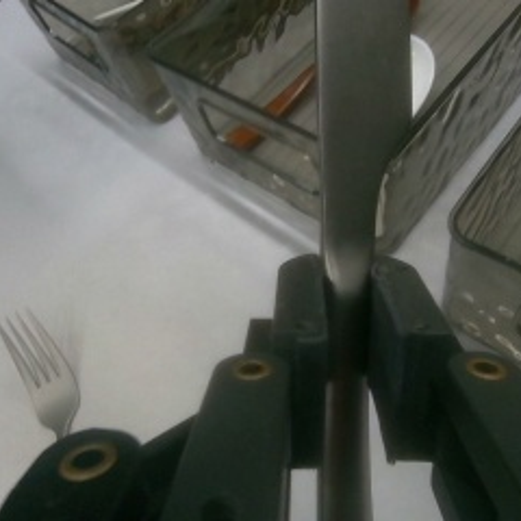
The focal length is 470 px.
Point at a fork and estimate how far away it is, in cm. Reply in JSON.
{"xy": [44, 367], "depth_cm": 25.4}
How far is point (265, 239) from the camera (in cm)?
26.9
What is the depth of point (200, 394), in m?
0.232
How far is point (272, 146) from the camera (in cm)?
30.1
